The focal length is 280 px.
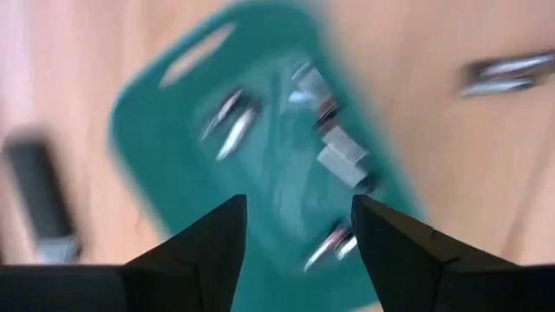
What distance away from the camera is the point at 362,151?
0.697 ft

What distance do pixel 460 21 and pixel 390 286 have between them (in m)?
0.185

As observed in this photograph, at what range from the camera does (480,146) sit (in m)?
0.200

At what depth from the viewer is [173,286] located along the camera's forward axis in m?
0.049

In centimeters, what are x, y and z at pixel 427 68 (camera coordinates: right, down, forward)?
(10.3, -6.3, 19.5)

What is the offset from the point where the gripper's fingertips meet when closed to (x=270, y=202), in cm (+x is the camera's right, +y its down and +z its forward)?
(-1.8, 1.7, 12.7)

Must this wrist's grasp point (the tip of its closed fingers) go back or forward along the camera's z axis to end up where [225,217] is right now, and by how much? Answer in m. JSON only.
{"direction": "back", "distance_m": 0.027}

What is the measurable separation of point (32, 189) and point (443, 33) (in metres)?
0.373

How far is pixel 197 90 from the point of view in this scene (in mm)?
201

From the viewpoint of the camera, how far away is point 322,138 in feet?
0.708

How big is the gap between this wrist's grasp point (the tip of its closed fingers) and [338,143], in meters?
0.113

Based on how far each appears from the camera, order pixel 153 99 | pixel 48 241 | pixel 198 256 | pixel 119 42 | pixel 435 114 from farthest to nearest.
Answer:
pixel 48 241, pixel 119 42, pixel 435 114, pixel 153 99, pixel 198 256

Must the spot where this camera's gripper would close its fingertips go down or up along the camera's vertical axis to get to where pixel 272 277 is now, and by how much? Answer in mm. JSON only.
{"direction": "down", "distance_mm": 80}

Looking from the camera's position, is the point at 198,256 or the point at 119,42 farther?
the point at 119,42

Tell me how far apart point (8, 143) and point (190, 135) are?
0.613 ft

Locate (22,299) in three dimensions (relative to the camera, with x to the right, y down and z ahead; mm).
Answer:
(-33, 18, 36)

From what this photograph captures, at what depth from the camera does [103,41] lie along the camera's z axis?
235mm

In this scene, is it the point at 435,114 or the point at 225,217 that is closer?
the point at 225,217

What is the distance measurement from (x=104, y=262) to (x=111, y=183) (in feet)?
0.310

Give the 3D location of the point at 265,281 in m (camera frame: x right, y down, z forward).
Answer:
(-0.011, 0.099, 0.227)

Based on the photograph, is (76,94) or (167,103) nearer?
(167,103)

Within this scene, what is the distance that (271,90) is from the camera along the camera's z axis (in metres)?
0.215

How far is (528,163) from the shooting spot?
0.646 feet

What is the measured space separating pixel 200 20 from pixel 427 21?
0.164m

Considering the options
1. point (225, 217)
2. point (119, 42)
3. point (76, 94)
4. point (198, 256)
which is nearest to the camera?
point (198, 256)

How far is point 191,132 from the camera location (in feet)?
0.728

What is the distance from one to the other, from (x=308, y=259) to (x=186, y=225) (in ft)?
0.359
